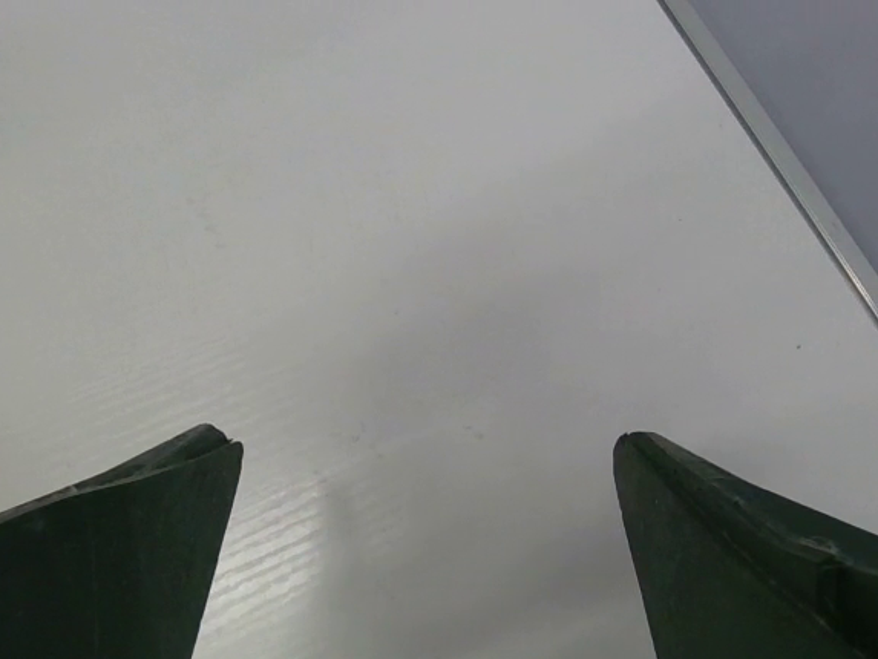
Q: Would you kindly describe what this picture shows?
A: Two dark gripper fingers reach in over a mostly bare, pale surface with a few small specks, faint striped reflections and a metallic edge at the upper right.
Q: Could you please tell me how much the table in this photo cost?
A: I'm sorry, but the photo doesn't show what the table cost.
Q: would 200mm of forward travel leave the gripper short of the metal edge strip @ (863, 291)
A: no
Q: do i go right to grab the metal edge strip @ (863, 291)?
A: yes
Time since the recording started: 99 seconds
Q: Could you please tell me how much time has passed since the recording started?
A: 99 seconds
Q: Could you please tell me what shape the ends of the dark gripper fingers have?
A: They taper toward narrow, slightly rounded tips.
